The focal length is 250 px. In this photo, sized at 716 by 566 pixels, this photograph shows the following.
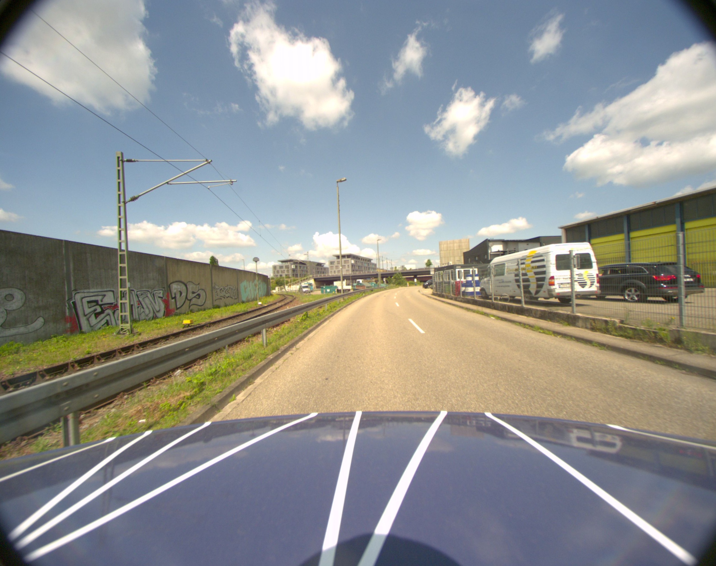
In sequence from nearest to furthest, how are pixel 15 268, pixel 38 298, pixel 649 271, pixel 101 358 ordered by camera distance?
pixel 649 271, pixel 101 358, pixel 15 268, pixel 38 298

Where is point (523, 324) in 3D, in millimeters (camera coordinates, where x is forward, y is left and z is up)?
(8818, -5735, -1338)

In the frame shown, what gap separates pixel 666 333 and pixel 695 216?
20.9m

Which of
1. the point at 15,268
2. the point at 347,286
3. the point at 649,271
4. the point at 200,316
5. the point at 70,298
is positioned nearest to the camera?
the point at 649,271

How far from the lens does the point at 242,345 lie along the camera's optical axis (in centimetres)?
490

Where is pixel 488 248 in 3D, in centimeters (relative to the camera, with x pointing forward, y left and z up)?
(4712, -2421, 694)

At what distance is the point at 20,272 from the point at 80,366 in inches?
252

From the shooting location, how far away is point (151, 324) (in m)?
13.9

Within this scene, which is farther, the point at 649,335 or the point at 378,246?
the point at 378,246

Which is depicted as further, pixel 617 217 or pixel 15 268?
pixel 617 217

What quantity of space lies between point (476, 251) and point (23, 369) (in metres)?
56.2

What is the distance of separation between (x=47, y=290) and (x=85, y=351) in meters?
3.67

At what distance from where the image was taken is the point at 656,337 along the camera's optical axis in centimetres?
524

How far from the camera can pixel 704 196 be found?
53.8 feet

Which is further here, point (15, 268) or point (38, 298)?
point (38, 298)

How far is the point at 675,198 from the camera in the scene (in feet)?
56.2

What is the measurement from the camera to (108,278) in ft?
40.5

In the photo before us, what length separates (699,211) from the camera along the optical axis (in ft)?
54.5

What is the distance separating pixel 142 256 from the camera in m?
14.5

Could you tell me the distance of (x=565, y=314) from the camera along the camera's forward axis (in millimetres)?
8910

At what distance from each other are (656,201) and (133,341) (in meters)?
32.8

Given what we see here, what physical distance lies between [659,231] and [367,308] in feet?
74.3

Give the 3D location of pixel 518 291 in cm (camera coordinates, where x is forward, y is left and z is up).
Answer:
(1198, -758, -25)
